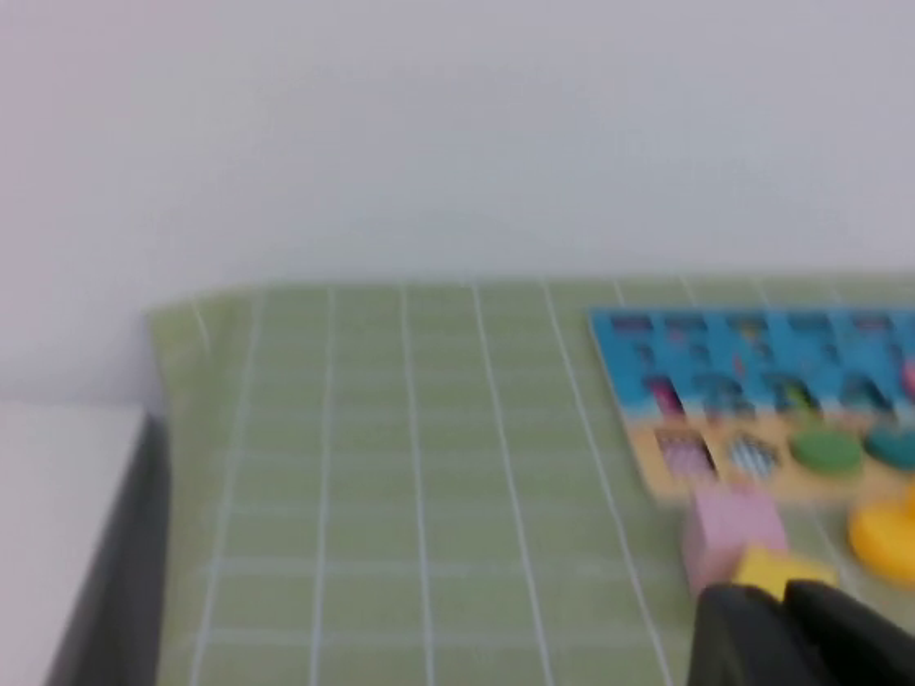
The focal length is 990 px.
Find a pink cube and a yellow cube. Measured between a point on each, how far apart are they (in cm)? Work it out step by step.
Pink cube: at (731, 518), depth ~ 42.7 cm
Yellow cube: at (768, 570), depth ~ 40.2 cm
Gap in the image plane ~ 1.9 cm
Depth gap = 42.7 - 40.2 = 2.5 cm
Straight-line distance = sqrt(gap in the image plane**2 + depth gap**2) = sqrt(1.9**2 + 2.5**2) = 3.1 cm
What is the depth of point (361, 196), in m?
0.657
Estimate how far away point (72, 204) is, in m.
0.650
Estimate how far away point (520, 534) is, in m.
0.470
